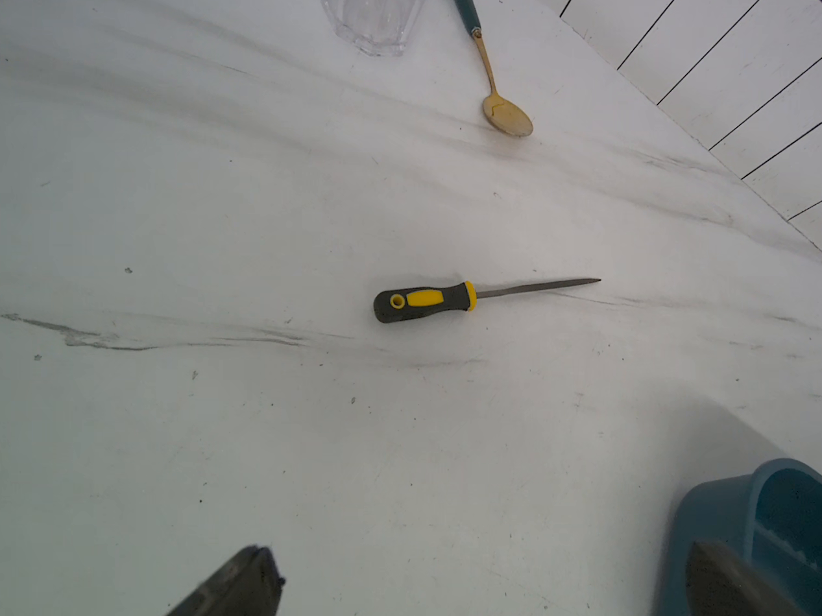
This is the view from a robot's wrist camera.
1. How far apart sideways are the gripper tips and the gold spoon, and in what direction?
right by 1.2 inches
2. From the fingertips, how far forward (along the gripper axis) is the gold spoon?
11.8 inches
